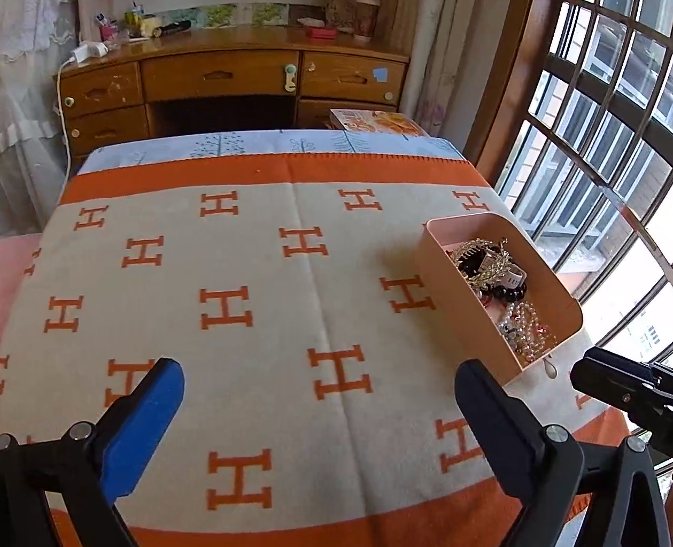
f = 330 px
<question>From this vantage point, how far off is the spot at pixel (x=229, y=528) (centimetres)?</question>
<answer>Roughly 16.4 centimetres</answer>
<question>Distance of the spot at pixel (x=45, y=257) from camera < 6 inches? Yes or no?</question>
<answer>No</answer>
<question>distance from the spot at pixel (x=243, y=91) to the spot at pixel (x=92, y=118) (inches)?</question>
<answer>Roughly 20.9 inches</answer>
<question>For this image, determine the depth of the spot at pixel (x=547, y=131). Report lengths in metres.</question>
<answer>Roughly 0.673 metres</answer>
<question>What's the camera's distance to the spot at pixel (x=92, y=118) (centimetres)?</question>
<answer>Roughly 77.7 centimetres</answer>
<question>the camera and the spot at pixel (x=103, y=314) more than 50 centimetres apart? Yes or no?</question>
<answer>No</answer>
